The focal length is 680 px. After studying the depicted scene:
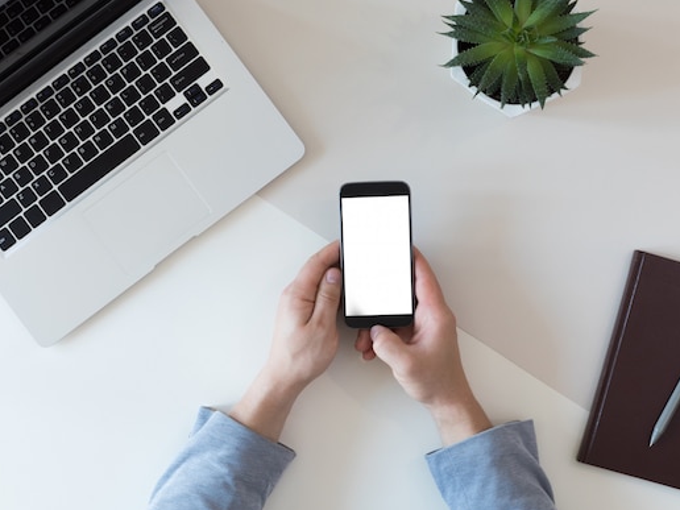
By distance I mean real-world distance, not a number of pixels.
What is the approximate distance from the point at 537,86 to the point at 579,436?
41 centimetres

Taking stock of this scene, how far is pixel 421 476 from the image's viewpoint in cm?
79

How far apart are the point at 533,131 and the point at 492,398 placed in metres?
0.32

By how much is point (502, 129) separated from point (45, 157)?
1.74ft

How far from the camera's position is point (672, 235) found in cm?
80

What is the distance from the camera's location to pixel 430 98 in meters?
0.81

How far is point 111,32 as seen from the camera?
0.78 meters

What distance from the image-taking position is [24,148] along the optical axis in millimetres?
774

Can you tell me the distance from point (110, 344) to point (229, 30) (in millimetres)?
398

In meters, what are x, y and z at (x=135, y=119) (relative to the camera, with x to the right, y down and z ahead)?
(-0.23, -0.15, 0.78)

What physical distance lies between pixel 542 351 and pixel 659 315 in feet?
0.46

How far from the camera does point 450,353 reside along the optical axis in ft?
2.53

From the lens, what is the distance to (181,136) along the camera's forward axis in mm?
780

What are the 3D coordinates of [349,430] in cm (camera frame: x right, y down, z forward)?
(1, 21, 79)

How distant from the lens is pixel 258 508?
0.77 m

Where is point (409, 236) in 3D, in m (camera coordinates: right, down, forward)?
(0.08, -0.02, 0.76)

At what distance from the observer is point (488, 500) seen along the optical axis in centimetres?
75

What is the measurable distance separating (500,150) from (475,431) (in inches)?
13.0
